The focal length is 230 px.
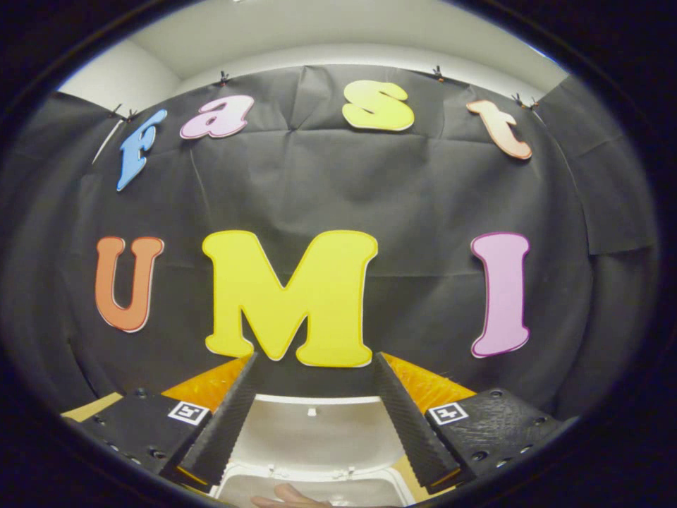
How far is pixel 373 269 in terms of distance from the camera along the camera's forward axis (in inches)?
16.22

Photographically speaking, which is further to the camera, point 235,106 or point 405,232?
point 235,106

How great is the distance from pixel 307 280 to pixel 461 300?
1.010ft

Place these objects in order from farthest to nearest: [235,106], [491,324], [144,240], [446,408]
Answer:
[235,106]
[144,240]
[491,324]
[446,408]

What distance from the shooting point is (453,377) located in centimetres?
36.7

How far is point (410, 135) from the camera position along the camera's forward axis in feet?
1.537

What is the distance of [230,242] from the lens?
1.355 feet

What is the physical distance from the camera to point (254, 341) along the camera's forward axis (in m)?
0.390

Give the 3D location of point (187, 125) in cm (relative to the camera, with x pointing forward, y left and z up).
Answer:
(46.7, 45.7, 46.8)

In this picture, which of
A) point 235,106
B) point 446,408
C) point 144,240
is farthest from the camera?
point 235,106

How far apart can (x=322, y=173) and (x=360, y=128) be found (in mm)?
184

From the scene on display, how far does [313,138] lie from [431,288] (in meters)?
0.456

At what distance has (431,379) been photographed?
0.332 feet

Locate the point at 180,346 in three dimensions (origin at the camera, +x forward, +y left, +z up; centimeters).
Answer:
(37.6, 35.5, -23.8)

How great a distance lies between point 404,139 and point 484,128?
0.959 feet

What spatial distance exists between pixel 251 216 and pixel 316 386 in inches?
16.46

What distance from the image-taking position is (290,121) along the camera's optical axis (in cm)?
47.7

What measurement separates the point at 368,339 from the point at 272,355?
0.191 meters

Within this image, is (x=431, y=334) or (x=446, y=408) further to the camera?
(x=431, y=334)

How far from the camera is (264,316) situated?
1.291ft

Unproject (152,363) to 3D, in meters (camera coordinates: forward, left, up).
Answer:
(0.352, 0.465, -0.311)

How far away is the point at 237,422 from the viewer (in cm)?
7.2
